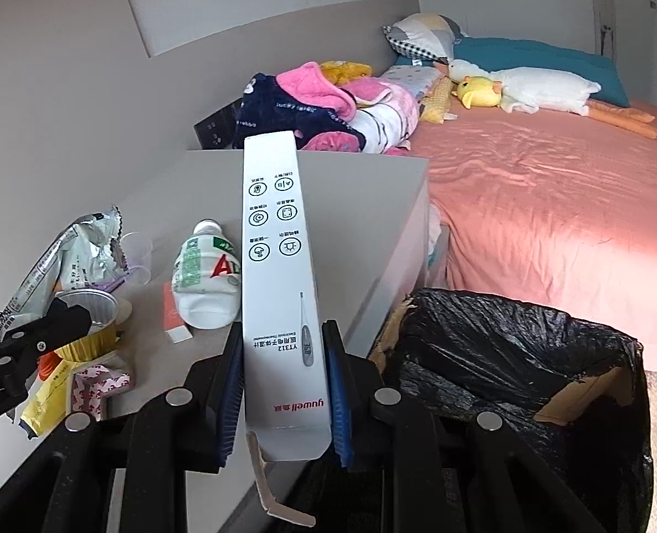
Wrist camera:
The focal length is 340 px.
- camera depth of the pink bed at <560, 219>: 28.1 in
- pixel <482, 321> observed depth: 14.3 in
- straight-line distance the wrapper at <73, 252> to the long white thermometer box at <278, 285>: 4.2 in
- distance the bin at <522, 363> to the pink bed at <560, 219>: 21.5 in
- depth reading for the long white thermometer box at <278, 285>: 4.6 in
- true distance pixel <208, 528> to pixel <378, 12>: 77.7 in
- viewer distance to pixel <378, 12>: 55.2 in
- distance from camera to the wrapper at <73, 252>: 5.1 in
